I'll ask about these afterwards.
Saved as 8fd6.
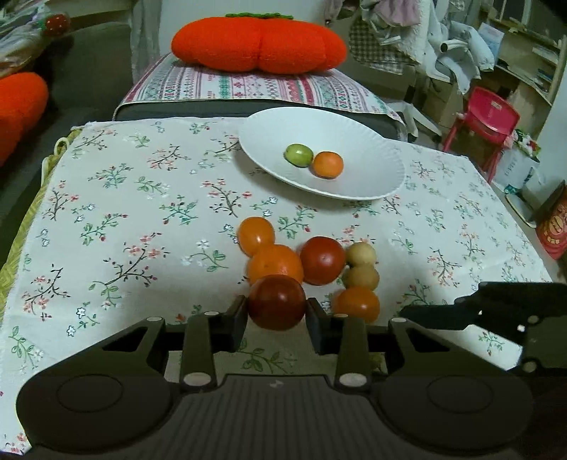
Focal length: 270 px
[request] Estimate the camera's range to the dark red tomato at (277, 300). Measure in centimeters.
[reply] Around 14.3 cm.
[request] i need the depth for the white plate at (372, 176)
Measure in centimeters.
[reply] Around 31.1 cm.
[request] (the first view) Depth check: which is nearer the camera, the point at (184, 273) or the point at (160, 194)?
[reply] The point at (184, 273).
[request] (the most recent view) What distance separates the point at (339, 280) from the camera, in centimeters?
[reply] Around 23.0 cm.
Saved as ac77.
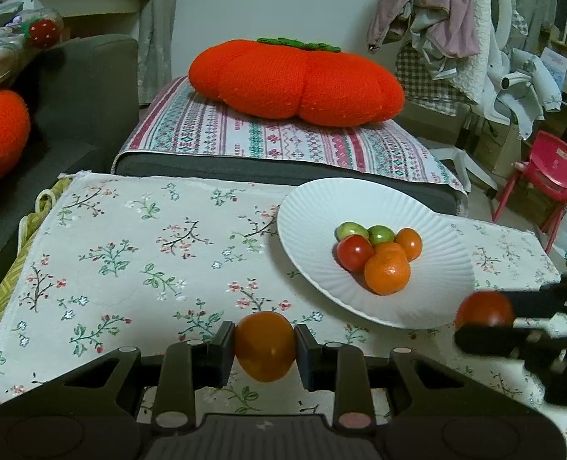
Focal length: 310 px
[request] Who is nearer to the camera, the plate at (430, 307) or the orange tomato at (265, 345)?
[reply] The orange tomato.
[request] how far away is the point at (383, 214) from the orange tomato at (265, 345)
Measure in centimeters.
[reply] Around 27.6 cm.
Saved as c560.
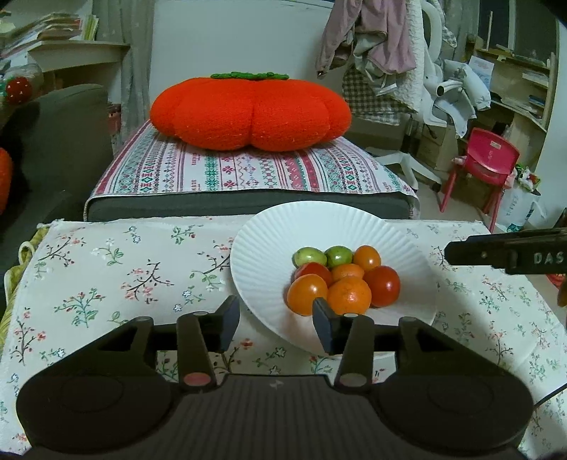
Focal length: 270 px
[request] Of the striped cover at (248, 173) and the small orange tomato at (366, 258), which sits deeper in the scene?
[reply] The striped cover.
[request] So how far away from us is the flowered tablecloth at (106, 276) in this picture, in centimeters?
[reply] Around 24.2 cm.
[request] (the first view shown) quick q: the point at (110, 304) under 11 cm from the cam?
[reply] No.
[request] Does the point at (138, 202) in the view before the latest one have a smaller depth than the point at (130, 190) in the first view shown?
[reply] No.
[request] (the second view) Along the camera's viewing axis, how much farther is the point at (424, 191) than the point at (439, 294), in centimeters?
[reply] Around 19.6 cm.
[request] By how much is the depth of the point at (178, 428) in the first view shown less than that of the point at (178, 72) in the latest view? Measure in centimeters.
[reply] 141.1 cm.
